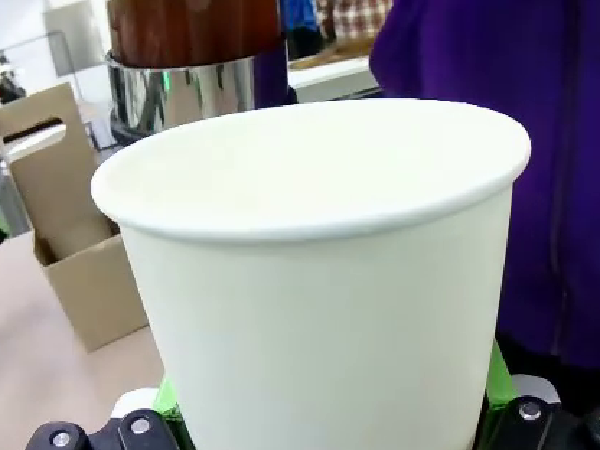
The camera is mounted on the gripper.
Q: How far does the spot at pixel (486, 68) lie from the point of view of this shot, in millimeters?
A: 262
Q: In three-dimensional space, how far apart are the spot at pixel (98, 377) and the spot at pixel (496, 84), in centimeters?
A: 36.5
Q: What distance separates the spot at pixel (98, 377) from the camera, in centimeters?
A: 40.2
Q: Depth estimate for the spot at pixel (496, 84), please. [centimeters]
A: 25.9
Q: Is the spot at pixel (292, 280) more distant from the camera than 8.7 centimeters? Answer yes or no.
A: No.
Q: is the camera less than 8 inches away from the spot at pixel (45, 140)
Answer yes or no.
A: No.
